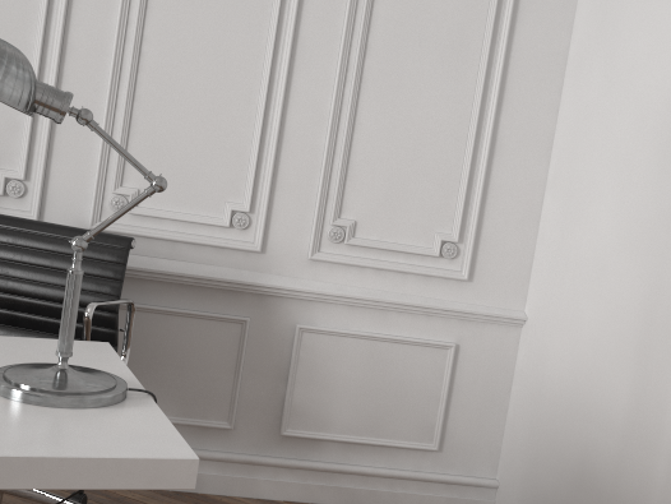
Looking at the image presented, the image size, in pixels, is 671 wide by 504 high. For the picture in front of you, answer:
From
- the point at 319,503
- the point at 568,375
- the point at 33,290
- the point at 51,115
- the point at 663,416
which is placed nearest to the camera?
the point at 51,115

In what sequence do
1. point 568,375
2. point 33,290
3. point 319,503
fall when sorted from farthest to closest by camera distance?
point 319,503, point 568,375, point 33,290

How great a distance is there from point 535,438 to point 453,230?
81 cm

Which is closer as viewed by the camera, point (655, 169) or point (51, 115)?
point (51, 115)

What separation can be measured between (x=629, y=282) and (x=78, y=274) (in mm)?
1916

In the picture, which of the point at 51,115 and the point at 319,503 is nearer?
the point at 51,115

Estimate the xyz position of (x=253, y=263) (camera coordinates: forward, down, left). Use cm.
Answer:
(404, 4, 29)

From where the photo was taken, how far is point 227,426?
4099 millimetres

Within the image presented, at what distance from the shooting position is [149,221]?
157 inches

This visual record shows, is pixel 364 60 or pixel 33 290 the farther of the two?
pixel 364 60

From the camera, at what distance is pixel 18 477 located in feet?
6.45

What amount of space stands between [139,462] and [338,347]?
6.87ft

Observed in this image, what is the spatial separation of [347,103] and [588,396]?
1318 mm

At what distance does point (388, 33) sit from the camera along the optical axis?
398cm

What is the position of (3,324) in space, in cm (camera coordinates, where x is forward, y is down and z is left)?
(367, 23, 104)

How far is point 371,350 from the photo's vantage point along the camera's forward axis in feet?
13.5

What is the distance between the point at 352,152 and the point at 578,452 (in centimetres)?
131

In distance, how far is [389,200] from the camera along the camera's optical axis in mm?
4061

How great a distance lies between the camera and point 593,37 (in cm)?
391

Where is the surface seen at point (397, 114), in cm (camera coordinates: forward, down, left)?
(402, -49, -22)

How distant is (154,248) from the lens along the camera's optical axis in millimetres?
4003

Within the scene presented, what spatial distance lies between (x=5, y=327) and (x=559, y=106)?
2044 millimetres

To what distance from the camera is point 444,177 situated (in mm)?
4070
